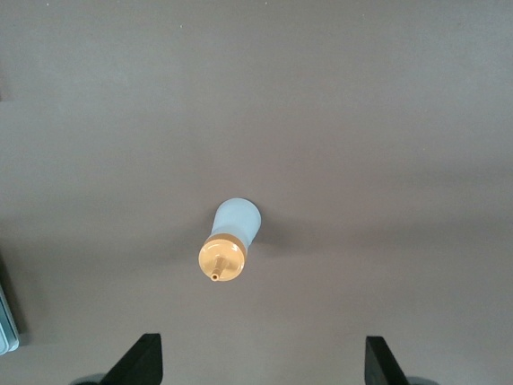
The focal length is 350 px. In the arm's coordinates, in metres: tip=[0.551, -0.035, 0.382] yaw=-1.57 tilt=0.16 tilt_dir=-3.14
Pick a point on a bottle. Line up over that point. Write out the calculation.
Bottle: pixel (231, 242)
Going straight down, the gripper lands at: (278, 188)
Offset right in the image ≈ -0.051 m
Offset up in the image ≈ -0.031 m
Image right, in the arm's axes = (cos(yaw), sin(yaw)) = (cos(-1.57), sin(-1.57)) = (0.001, -1.000)
Image up, in the arm's axes = (-sin(yaw), cos(yaw)) = (1.000, 0.001)
Move = offset right × image right + offset up × image up = -0.051 × (0.001, -1.000) + (-0.031) × (1.000, 0.001) = (-0.031, 0.051) m
Target = tip + move = (0.551, -0.035) + (-0.031, 0.051) = (0.520, 0.016) m
Distance to move = √((-0.031)² + 0.051²) = 0.060 m
Lined up before moving (within 0.02 m)? 0.060 ≥ 0.02, so no
